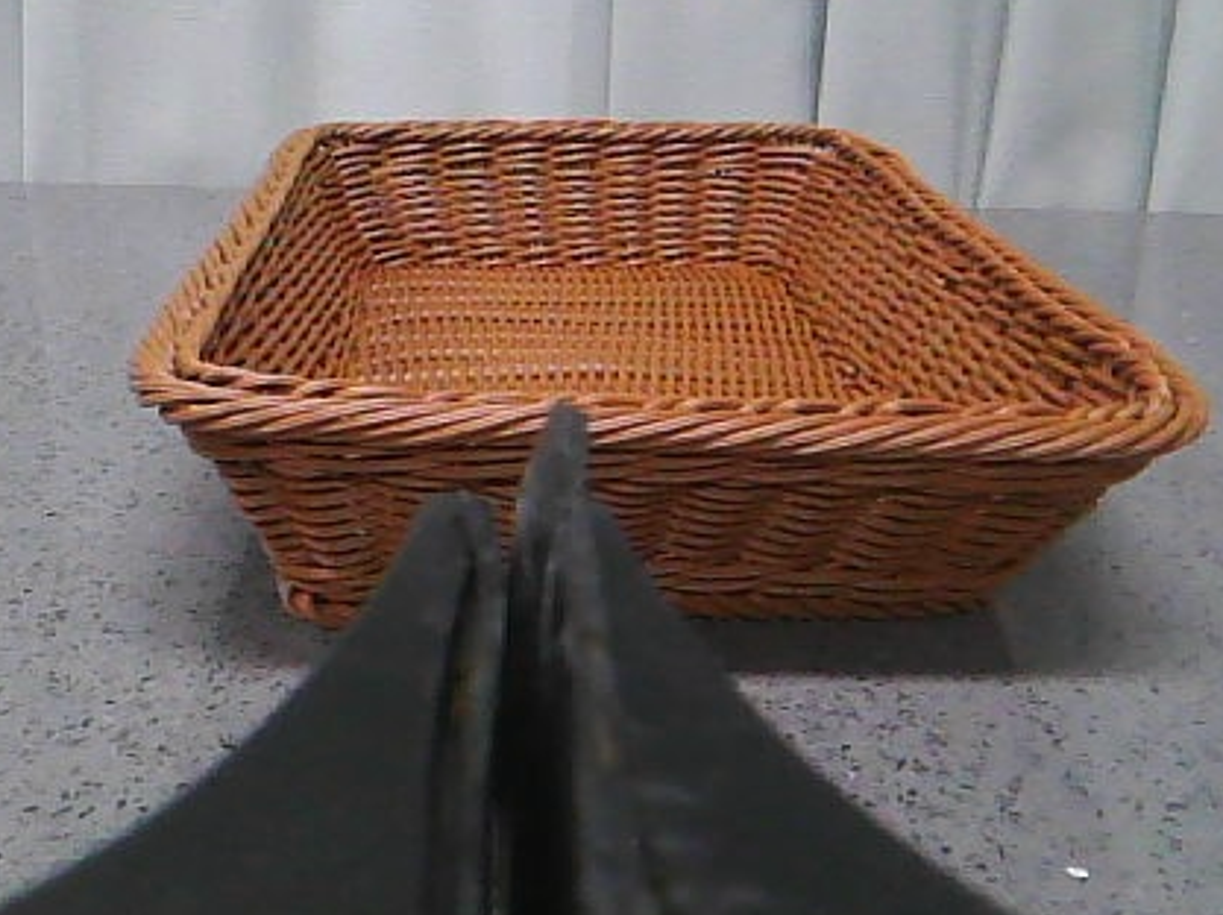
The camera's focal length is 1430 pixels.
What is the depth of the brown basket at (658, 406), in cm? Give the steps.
Actual span ~ 23.9 cm
Edge pixels: (133, 377), (1171, 360)
Span in pixels = sqrt((1171 - 133)**2 + (377 - 360)**2) = 1038 px
Depth = focal length * actual span / span in pixels = 1430 * 23.9 / 1038 = 32.9 cm
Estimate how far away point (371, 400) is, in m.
0.29
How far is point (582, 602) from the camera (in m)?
0.10
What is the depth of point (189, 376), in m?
0.31
